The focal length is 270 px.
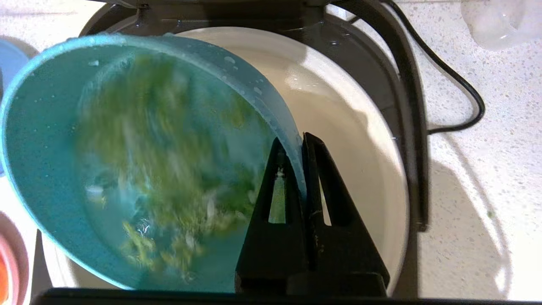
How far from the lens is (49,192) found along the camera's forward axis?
0.472ft

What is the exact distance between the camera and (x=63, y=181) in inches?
5.84

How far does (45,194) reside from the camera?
14.2cm

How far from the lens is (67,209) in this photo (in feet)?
0.490
